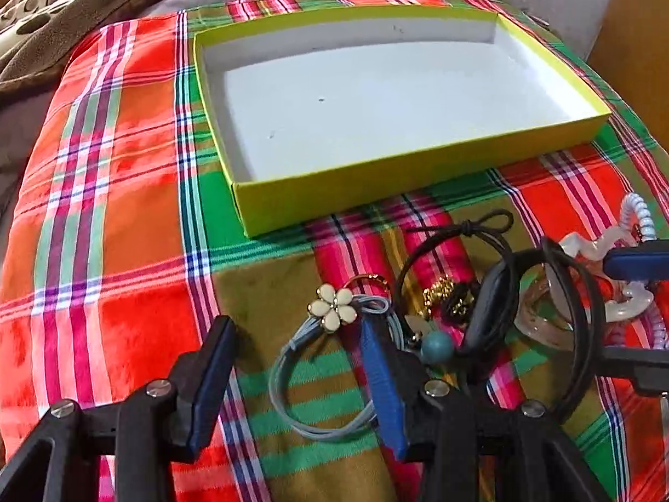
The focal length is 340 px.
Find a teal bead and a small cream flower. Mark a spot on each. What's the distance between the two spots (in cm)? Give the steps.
Teal bead: at (439, 348), depth ≈ 10.8 cm
Small cream flower: at (332, 308), depth ≈ 12.5 cm
Difference across the image ≈ 3.9 cm
Depth difference = 12.5 − 10.8 = 1.7 cm
Distance = √(difference across the image² + depth difference²) = √(3.9² + 1.7²) = 4.3 cm
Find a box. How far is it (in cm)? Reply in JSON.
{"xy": [342, 108], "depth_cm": 18.6}
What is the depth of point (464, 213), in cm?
14.7
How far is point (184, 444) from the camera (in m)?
0.062
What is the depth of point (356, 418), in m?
0.107
